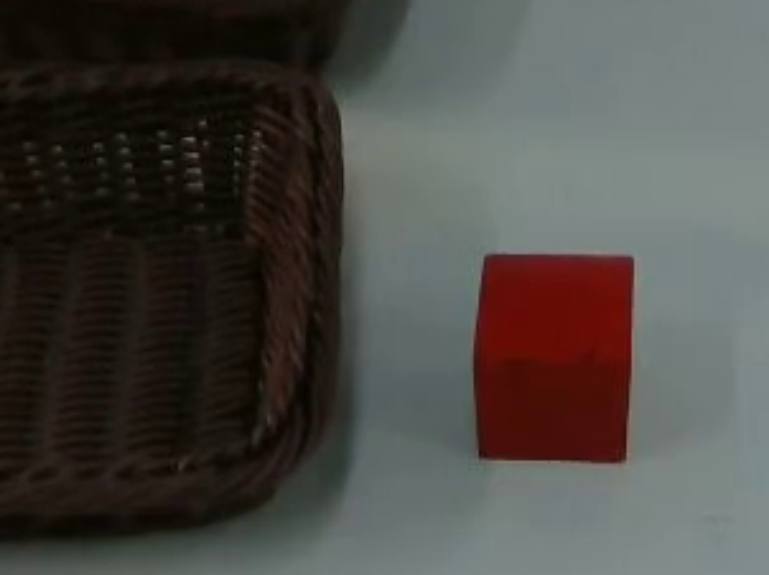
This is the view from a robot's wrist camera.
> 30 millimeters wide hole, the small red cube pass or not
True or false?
false
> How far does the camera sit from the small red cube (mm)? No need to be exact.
approx. 481 millimeters
